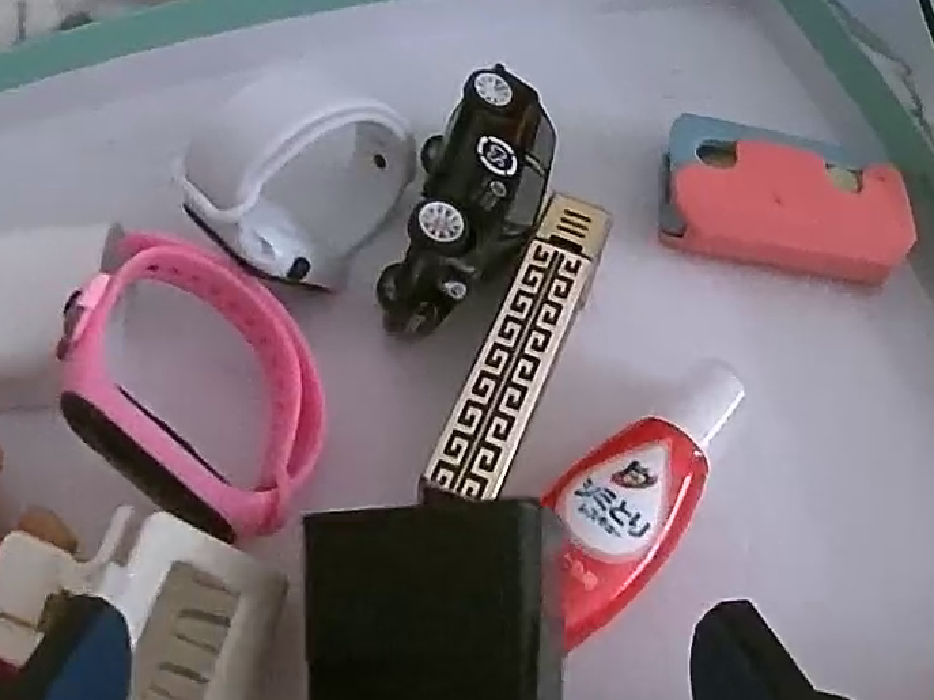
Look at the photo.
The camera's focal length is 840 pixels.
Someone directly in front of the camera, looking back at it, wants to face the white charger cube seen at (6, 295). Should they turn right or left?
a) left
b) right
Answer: b)
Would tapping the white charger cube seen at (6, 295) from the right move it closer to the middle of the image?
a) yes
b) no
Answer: b)
